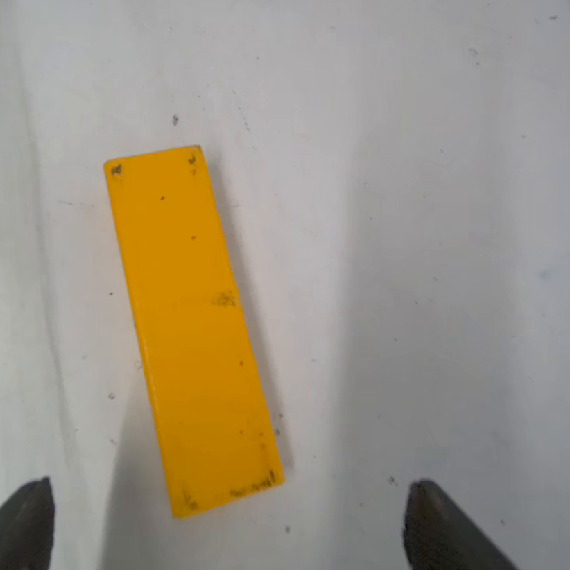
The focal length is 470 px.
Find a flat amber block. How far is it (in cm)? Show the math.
Location: (190, 330)
Endpoints: (137, 341), (244, 319)
Apparent size = √((244 − 137)² + (341 − 319)²) = 109 px
Actual size ≈ 2.8 cm
Distance from the camera = focal length × actual size / apparent size = 470 × 2.8 / 109 = 12.1 cm
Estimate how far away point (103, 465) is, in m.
0.123
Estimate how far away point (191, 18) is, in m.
0.164
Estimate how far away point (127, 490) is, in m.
0.122
